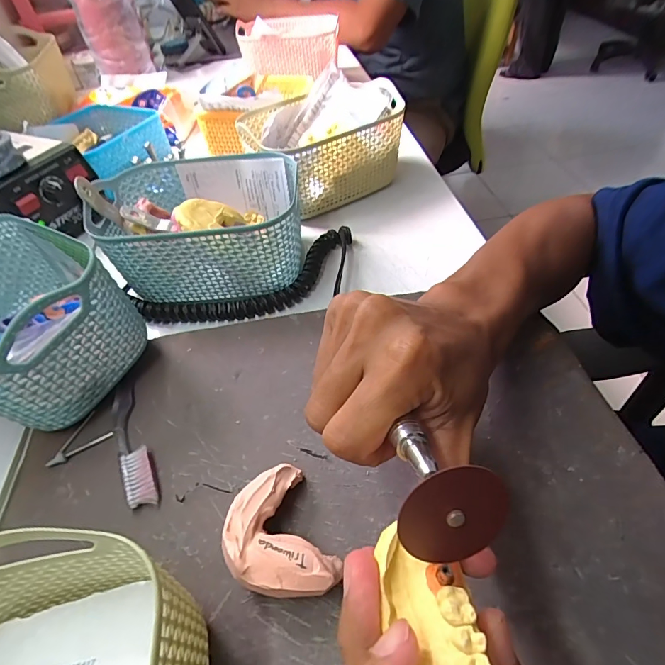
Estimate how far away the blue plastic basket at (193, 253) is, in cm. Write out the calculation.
Endpoints: (85, 230), (299, 214)
True span ≈ 19.4 cm
Span in pixels = sqrt((299 - 85)^2 + (230 - 214)^2) = 215 px
Focal length ≈ 400 px
Distance from the camera = focal length * true span / span in pixels = 400 * 19.4 / 215 = 36.1 cm
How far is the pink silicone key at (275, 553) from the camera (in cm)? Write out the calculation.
Endpoints: (264, 471), (319, 595)
True span ≈ 7.3 cm
Span in pixels = sqrt((319 - 264)^2 + (595 - 471)^2) = 136 px
Distance from the camera = focal length * true span / span in pixels = 400 * 7.3 / 136 = 21.5 cm
